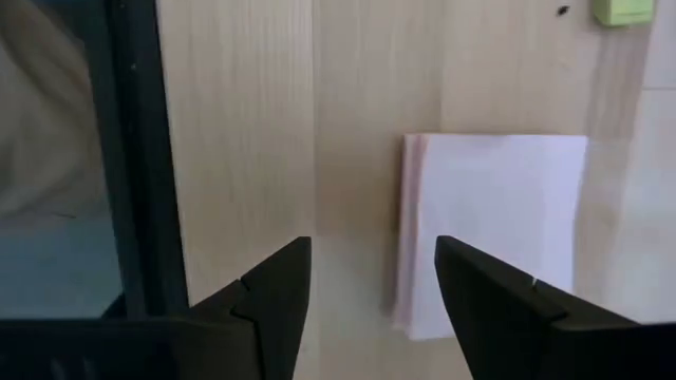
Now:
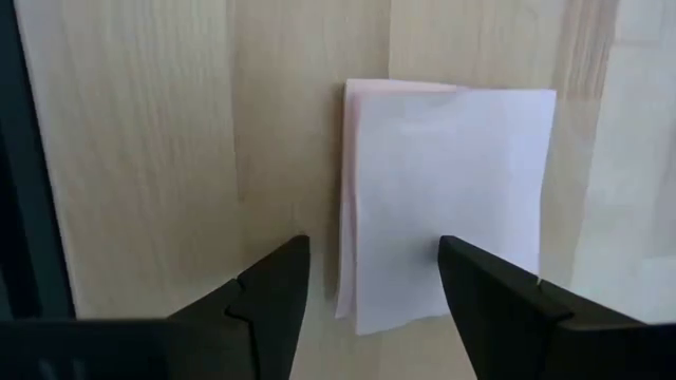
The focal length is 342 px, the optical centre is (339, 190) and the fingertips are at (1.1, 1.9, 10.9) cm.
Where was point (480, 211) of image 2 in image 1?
[519, 234]
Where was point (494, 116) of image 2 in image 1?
[533, 157]
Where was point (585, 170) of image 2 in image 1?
[617, 198]
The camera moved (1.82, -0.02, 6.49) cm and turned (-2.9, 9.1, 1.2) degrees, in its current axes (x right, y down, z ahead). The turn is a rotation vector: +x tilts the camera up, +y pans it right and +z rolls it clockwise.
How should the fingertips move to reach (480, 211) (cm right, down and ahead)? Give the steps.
Match in image 1: (519, 234)
Lens distortion: small, but there's too little parallax to triangulate reliably
Depth by eye: about 11.2 cm
Right of the camera = (x - centre x) * depth / focal length = (480 - 339) * 11.2 / 342 = 4.6 cm
Down from the camera = (y - centre y) * depth / focal length = (211 - 190) * 11.2 / 342 = 0.7 cm
From the fingertips = (right, down, depth) - fingertips = (4.6, 0.7, 11.2) - (1.1, 1.9, 10.9) = (3.5, -1.2, 0.3) cm
Between the fingers? maybe
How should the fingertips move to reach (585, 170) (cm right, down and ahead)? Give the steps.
Match in image 1: (617, 198)
Lens distortion: small
Without the rotation = (617, 198) rotated by (2.9, -9.1, -1.2) degrees = (537, 176)
Shift in x = 537 - 585 = -48 px
Pixels from centre = 537 - 339 = 198 px
Depth = (focal length * move right - pixels from centre * move ahead) / shift = (342 * 1.82 - 198 * 6.49) / (-48) = (622.44 - 1285.02) / (-48) = -662.58 / (-48) = 13.8 cm
Right of the camera: about 10.1 cm
Down from the camera: about -0.8 cm
From the fingertips = (right, down, depth) - fingertips = (10.1, -0.8, 13.8) - (1.1, 1.9, 10.9) = (9.0, -2.7, 2.9) cm
Between the fingers? no
